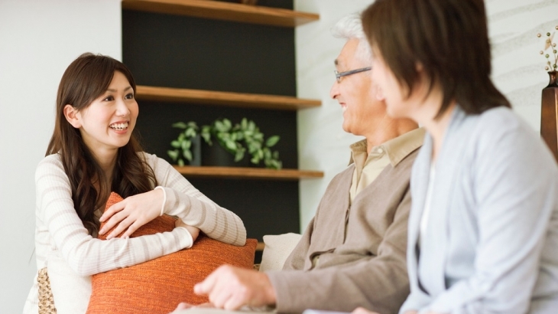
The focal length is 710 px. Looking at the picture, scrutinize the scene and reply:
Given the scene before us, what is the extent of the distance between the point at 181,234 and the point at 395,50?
114 centimetres

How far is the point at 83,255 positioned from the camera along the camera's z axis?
6.75ft

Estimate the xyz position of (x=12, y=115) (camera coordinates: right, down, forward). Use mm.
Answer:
(-1360, -213, 3619)

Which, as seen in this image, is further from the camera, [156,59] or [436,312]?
[156,59]

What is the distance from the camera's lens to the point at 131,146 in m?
2.67

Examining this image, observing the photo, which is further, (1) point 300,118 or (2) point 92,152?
(1) point 300,118

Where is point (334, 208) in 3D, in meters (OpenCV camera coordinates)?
(0.14, 0.13, 1.85)

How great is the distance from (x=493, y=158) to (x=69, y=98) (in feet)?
5.93

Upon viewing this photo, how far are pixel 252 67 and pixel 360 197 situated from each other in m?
2.99

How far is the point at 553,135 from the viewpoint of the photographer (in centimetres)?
227

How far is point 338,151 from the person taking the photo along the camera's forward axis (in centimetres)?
427

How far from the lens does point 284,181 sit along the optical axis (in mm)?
4641

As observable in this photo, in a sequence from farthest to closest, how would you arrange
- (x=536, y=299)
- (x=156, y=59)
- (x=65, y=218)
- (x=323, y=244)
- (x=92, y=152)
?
(x=156, y=59), (x=92, y=152), (x=65, y=218), (x=323, y=244), (x=536, y=299)

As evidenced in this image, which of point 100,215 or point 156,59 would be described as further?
point 156,59

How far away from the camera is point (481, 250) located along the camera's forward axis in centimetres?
112

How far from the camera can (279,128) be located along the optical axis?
183 inches

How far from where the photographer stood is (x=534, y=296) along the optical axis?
114cm

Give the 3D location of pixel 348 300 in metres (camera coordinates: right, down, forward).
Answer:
(0.14, 0.29, 1.41)

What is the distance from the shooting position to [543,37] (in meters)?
2.81

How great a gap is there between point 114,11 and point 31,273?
148 centimetres

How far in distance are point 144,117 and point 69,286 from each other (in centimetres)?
219

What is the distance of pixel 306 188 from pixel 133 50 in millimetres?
1395

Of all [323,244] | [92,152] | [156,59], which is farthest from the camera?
[156,59]
